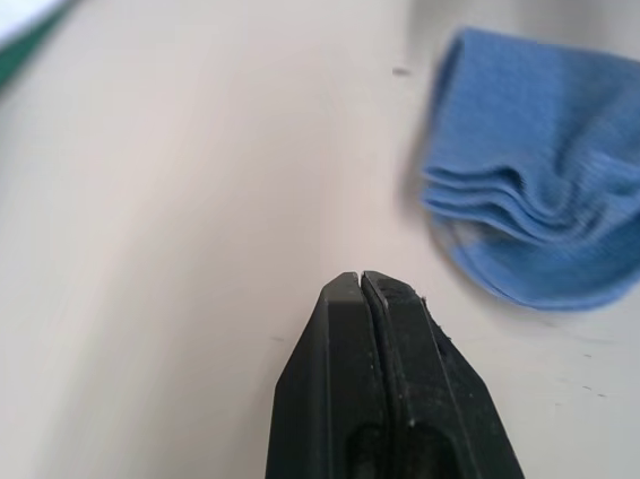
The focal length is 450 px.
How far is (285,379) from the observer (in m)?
0.07

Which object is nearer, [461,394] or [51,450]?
[461,394]

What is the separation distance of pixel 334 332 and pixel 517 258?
9.7 centimetres

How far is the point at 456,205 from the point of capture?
15.0 centimetres

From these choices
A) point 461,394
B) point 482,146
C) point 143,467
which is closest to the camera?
point 461,394

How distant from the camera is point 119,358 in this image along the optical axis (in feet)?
0.45

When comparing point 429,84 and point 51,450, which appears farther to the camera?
point 429,84

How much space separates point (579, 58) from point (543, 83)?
24 mm

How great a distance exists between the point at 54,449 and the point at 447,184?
143 millimetres

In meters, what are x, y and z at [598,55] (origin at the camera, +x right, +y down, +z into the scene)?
(0.114, -0.075, 0.182)

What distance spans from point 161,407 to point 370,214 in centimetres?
9.1

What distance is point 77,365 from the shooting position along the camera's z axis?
0.441 feet

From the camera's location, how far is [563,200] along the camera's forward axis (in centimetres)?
14.8

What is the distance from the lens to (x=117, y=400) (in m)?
0.13

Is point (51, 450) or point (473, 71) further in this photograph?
point (473, 71)

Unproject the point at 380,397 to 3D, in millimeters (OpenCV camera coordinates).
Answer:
(8, 21, 60)

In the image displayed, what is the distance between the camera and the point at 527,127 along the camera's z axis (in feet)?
0.54

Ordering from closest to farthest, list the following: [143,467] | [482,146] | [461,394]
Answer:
[461,394] < [143,467] < [482,146]

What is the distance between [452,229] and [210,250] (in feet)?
0.27

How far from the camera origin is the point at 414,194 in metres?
0.16

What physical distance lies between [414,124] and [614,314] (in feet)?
0.32

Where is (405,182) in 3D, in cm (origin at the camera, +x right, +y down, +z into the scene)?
(3.1, -2.1, 16.4)

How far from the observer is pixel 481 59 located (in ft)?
0.57
